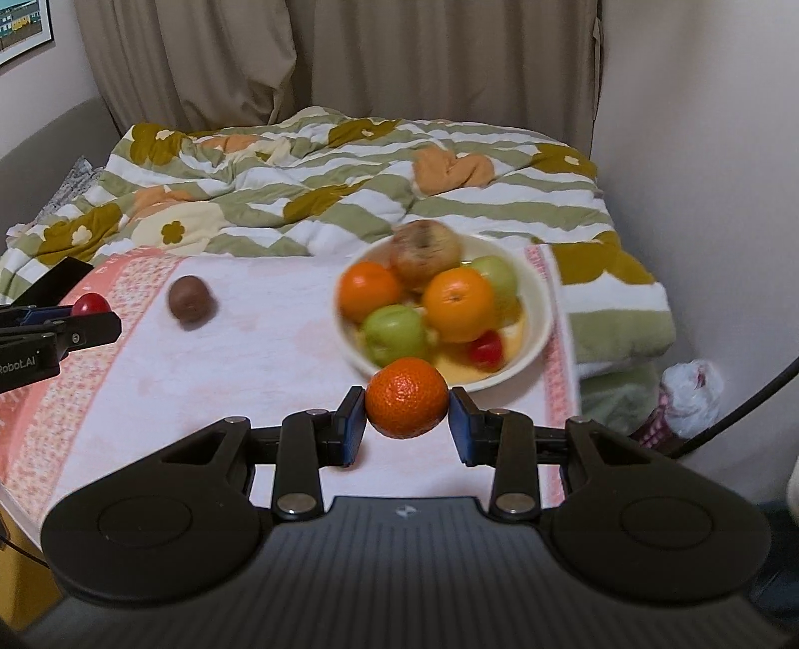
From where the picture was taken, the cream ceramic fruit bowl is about 33.8cm away.
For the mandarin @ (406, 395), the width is 3.1cm.
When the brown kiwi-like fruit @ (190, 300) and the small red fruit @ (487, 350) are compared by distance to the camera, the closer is the small red fruit.
